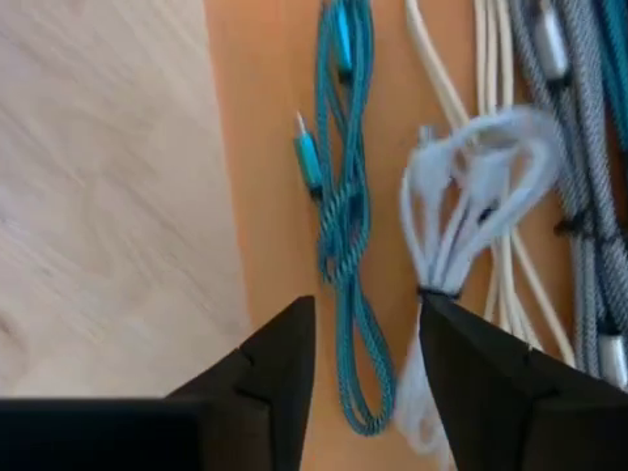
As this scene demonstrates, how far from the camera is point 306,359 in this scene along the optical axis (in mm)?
86

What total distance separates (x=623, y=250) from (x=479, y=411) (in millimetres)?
97

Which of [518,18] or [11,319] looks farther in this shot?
[11,319]

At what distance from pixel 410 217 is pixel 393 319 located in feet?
0.14

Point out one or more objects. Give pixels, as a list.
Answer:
- bundled USB cables [520,208]
- teal cable [343,196]

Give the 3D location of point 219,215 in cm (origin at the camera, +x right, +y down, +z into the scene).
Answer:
(-3.6, -0.8, 16.4)

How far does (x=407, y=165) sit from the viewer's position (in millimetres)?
154

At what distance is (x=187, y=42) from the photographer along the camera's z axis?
155 mm

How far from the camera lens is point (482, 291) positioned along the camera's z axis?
15.5cm

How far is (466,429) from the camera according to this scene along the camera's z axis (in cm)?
7.8

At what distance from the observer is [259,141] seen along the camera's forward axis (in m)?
0.16

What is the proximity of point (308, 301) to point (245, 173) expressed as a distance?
0.250 ft

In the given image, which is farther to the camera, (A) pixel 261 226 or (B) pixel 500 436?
(A) pixel 261 226

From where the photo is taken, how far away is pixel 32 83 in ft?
0.53

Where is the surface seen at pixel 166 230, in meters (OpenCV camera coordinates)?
(-0.057, -0.002, 0.166)

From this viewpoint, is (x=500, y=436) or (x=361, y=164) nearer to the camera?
(x=500, y=436)

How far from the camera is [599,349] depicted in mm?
141

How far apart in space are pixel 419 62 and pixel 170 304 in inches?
5.18
